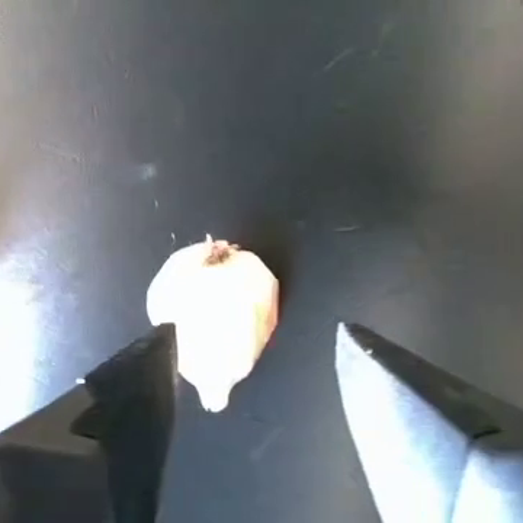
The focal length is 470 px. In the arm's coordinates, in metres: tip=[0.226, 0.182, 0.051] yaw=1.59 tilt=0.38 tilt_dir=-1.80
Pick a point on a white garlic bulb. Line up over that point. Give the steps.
White garlic bulb: at (214, 315)
Spot straight below the gripper: (312, 279)
Error right in the picture ≈ -0.023 m
Error up in the picture ≈ -0.005 m
Picture right, in the arm's axes = (cos(yaw), sin(yaw)) = (cos(1.59), sin(1.59)) = (-0.019, 1.000)
Picture up, in the arm's axes = (-sin(yaw), cos(yaw)) = (-1.000, -0.019)
Move = error right · picture right + error up · picture up = -0.023 · (-0.019, 1.000) + (-0.005) · (-1.000, -0.019) = (0.005, -0.023) m
New position = tip + move = (0.226, 0.182) + (0.005, -0.023) = (0.231, 0.159) m
Length of the move = √(0.005² + (-0.023)²) = 0.024 m
Lined up to begin with (within 0.02 m)? 0.024 ≥ 0.02, so no
